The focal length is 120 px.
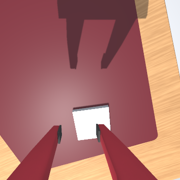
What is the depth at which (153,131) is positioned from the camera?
29.6 centimetres

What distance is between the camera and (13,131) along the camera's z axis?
267 millimetres

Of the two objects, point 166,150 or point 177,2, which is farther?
point 177,2

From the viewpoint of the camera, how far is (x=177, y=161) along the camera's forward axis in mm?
337

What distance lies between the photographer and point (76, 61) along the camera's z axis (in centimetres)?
22.5

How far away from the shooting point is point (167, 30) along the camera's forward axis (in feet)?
0.72

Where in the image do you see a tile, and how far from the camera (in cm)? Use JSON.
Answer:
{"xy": [89, 121], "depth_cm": 26.2}

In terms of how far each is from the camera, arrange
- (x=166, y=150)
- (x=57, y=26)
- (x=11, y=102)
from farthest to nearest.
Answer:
(x=166, y=150), (x=11, y=102), (x=57, y=26)

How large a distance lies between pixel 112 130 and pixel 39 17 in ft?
0.88

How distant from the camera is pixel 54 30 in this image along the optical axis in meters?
0.20

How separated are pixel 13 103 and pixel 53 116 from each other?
3.39 inches

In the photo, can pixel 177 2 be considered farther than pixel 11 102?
Yes

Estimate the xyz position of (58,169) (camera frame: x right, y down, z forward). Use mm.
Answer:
(-84, 214, 320)

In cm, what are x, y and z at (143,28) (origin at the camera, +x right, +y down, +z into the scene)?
(8.9, -10.4, 21.6)

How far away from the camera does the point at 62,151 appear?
29.8 centimetres

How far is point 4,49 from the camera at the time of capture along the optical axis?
0.21 metres

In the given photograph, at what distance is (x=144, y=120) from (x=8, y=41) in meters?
0.32

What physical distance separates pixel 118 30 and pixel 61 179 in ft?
1.28
